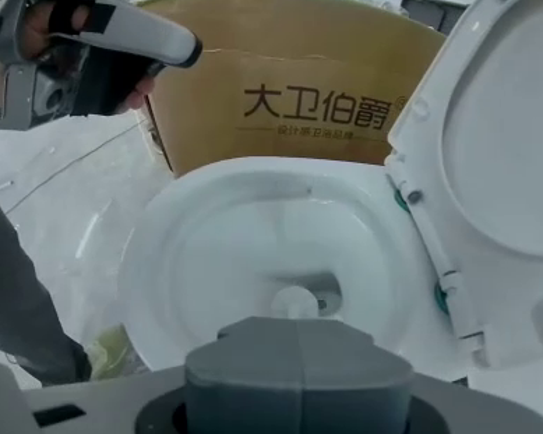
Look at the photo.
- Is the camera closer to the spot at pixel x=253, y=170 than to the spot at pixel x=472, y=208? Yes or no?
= no
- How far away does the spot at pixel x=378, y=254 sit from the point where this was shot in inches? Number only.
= 12.3
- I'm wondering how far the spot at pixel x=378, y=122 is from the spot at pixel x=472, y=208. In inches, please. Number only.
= 15.2
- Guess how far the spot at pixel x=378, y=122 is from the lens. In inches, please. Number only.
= 18.8
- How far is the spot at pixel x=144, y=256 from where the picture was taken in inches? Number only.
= 10.0
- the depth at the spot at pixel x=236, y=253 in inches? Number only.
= 14.7
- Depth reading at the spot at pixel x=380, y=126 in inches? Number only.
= 19.0
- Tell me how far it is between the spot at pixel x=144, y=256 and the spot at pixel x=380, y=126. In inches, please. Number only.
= 22.4
